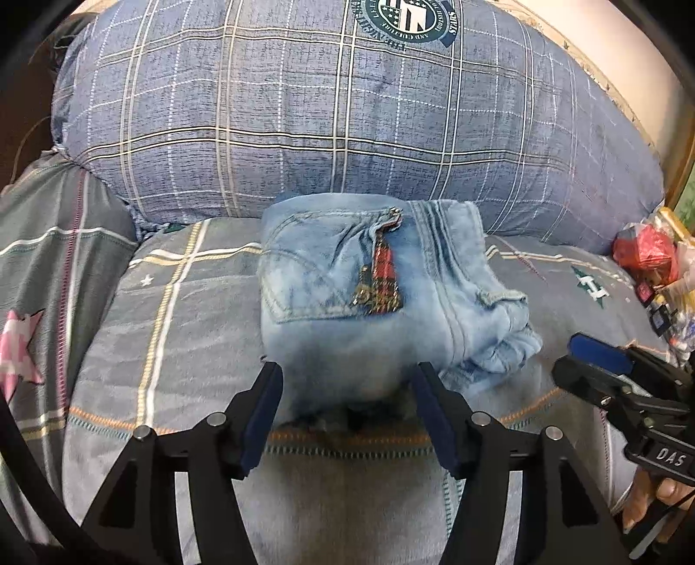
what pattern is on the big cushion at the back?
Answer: plaid, with pale crossing lines
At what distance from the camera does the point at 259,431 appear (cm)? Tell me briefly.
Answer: About 7.9 centimetres from the camera.
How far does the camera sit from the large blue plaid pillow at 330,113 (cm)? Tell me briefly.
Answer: Close to 27.1 centimetres.
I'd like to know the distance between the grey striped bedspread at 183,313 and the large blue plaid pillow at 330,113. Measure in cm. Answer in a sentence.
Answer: My estimate is 28.0 centimetres.
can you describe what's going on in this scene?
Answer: a folded piece of denim clothing sits on a grey fabric surface with coloured stripes, in front of a big cushion. two black gripper fingers reach in from the bottom of the view. on the right there's a hand by a black device, with some colourful wrapped items behind it.
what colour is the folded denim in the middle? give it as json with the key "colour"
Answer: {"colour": "light blue"}
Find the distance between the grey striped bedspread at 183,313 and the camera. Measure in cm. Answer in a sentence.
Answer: The camera is 21.9 centimetres from the grey striped bedspread at 183,313.
